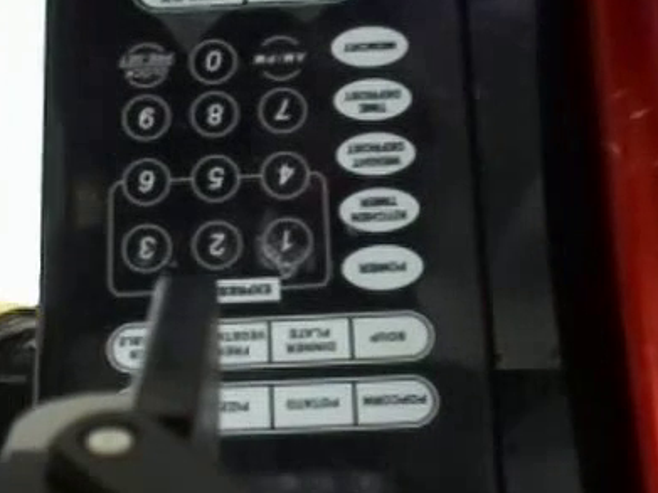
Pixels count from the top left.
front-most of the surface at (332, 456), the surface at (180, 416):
The surface at (180, 416)
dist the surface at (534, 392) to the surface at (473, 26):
3.3 inches
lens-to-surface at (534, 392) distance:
10.6 inches
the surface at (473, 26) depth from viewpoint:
11.2 inches
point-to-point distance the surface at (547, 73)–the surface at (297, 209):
2.6 inches
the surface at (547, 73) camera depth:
11.1 inches
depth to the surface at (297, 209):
11.0 inches
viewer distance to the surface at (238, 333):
10.8 inches
